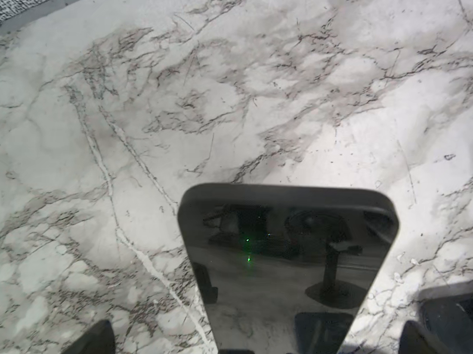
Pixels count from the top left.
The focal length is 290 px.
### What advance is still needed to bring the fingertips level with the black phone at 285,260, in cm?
Roughly 1.4 cm ahead of the tips.

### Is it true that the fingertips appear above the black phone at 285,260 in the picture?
No.

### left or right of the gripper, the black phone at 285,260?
I'd say right.

